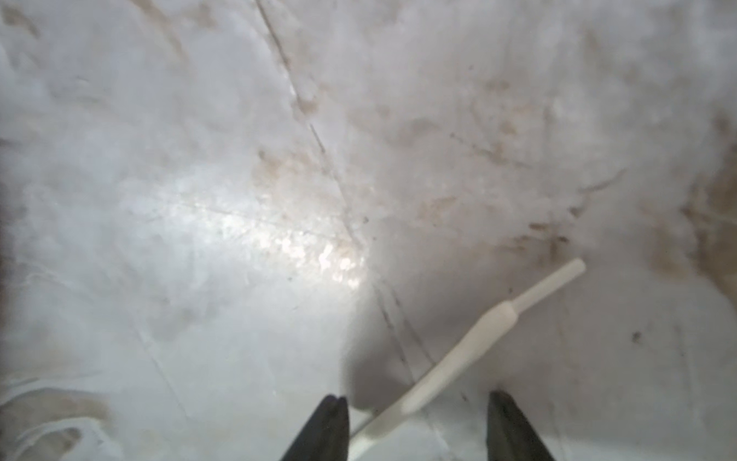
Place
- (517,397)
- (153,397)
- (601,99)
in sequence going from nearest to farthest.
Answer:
(601,99), (517,397), (153,397)

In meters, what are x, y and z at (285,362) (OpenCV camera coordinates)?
(-0.021, 0.033, 0.105)

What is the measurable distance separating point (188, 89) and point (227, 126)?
0.010 metres

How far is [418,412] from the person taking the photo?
101mm

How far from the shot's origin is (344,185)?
8.1 centimetres

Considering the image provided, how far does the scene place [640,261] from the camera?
0.233 ft

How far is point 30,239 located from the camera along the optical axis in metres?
0.109

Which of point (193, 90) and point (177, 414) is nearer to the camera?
point (193, 90)

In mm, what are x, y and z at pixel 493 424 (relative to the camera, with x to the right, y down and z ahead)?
(31, 43, 89)

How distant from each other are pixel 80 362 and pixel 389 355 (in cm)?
9.4

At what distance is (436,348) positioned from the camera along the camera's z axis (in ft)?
0.300

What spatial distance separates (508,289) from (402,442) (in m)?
0.054

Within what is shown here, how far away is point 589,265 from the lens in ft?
0.243

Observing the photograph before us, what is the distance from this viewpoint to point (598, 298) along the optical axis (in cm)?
7.6

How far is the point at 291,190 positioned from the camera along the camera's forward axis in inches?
3.34

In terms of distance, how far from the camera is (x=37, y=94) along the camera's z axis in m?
0.092

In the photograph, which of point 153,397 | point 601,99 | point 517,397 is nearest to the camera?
point 601,99

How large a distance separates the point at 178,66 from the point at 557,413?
115mm

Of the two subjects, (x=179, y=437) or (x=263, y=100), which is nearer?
(x=263, y=100)

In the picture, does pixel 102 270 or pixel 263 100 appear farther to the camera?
pixel 102 270

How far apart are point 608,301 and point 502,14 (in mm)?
60

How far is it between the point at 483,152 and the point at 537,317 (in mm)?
38

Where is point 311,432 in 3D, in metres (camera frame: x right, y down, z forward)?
(-0.011, 0.040, 0.084)
